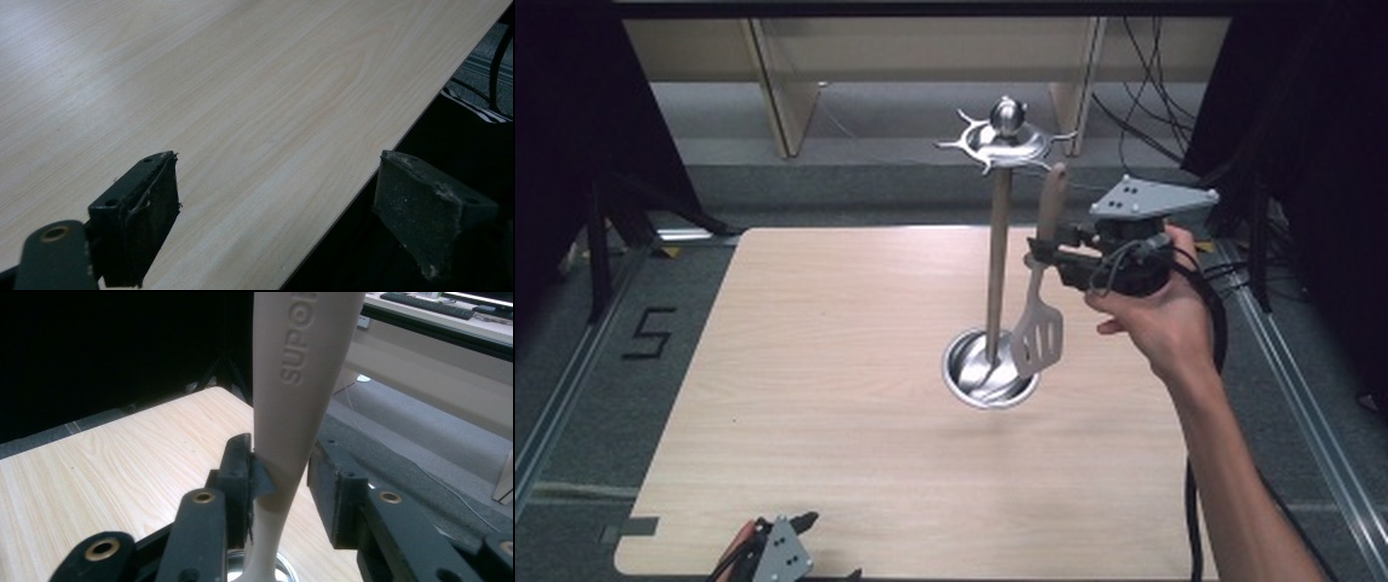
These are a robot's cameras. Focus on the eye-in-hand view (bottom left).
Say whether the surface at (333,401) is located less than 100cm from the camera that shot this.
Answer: no
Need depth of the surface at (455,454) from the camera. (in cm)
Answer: 168.7cm
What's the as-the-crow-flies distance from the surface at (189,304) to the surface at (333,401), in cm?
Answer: 130.3cm
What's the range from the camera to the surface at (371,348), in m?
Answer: 1.551m
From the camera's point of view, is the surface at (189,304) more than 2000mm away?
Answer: no
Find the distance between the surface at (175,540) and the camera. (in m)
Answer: 0.055m
